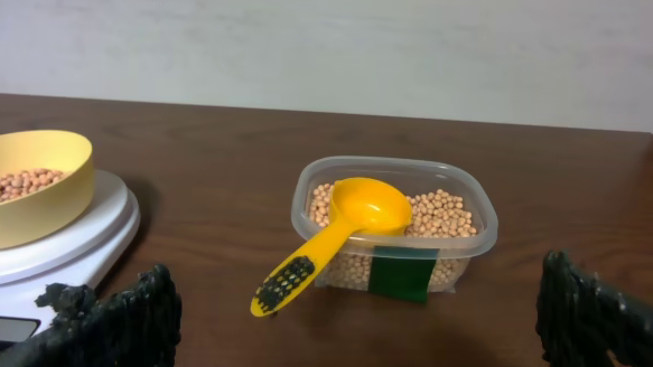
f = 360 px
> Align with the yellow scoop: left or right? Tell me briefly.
Hmm, right.
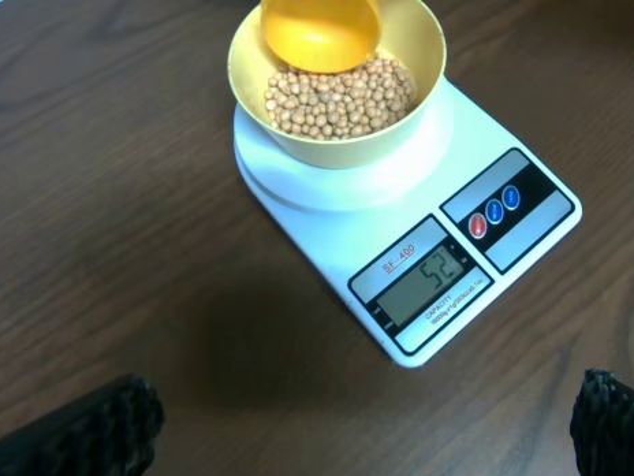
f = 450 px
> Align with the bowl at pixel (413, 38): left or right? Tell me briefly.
Hmm, right.
